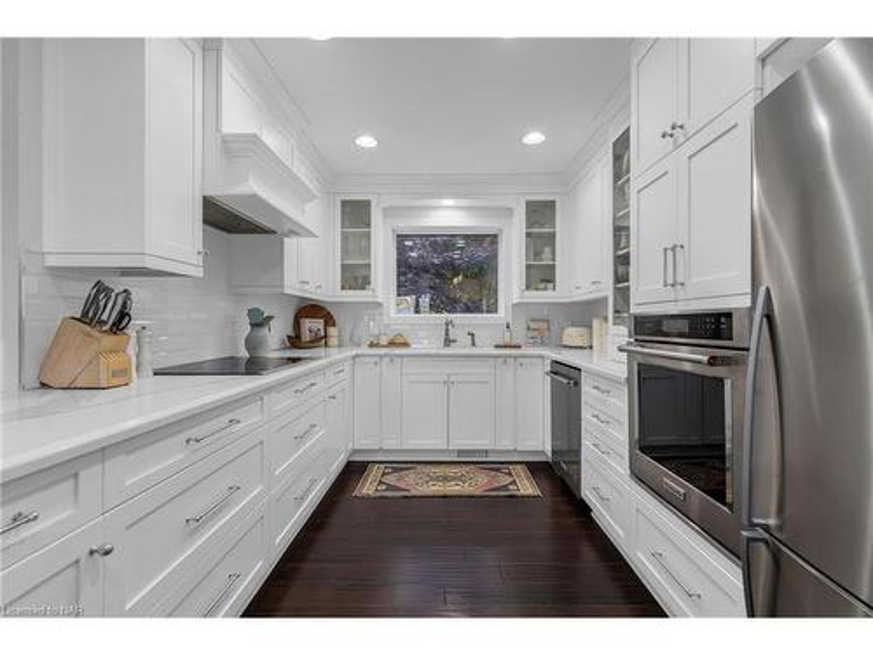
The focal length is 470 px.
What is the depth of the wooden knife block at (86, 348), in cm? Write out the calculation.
Edges: (40, 365), (133, 365)
Actual size ≈ 30.9 cm
Size in the image = 133 - 40 = 93 px
Depth = focal length * actual size / size in the image = 470 * 30.9 / 93 = 156.2 cm
